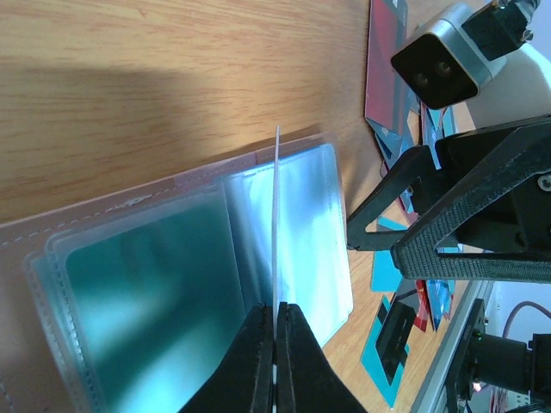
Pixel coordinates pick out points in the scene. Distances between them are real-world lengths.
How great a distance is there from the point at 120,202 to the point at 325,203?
9.7cm

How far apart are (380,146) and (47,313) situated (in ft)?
0.69

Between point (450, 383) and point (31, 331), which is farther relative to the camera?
point (450, 383)

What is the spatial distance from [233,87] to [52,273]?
89mm

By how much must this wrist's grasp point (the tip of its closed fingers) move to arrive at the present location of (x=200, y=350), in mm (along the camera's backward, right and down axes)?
(-19, -25, 16)

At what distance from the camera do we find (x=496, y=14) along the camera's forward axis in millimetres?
146

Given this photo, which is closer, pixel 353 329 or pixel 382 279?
pixel 353 329

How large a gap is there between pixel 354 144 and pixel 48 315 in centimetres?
17.8

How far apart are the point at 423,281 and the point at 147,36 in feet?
1.02

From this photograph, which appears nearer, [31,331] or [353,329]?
[31,331]

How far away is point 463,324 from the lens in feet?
1.49

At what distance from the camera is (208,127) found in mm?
124

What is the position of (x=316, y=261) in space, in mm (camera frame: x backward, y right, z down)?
(-160, 21, 27)

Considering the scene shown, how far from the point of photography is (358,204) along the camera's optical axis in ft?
0.71

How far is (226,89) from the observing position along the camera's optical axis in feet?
0.43

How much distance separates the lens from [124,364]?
95 millimetres

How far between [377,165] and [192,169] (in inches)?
6.18

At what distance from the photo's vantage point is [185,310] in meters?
0.11

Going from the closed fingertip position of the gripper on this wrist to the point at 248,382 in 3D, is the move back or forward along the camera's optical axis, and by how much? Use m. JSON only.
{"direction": "back", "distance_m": 0.038}

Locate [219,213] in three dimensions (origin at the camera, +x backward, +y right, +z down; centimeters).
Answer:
(-12.0, -1.9, 0.3)

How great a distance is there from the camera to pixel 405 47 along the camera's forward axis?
177 mm

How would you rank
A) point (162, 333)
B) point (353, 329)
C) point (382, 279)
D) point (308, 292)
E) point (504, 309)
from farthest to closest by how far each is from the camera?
point (504, 309) → point (382, 279) → point (353, 329) → point (308, 292) → point (162, 333)

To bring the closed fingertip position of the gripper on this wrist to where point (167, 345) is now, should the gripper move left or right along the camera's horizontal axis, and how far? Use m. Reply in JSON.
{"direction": "left", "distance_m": 0.034}

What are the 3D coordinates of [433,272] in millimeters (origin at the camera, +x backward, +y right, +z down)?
(-136, 65, 28)

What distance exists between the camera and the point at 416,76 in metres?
0.19

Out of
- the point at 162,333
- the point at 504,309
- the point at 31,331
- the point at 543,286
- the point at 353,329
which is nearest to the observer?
the point at 31,331

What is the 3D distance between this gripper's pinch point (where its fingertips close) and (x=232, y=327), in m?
0.04
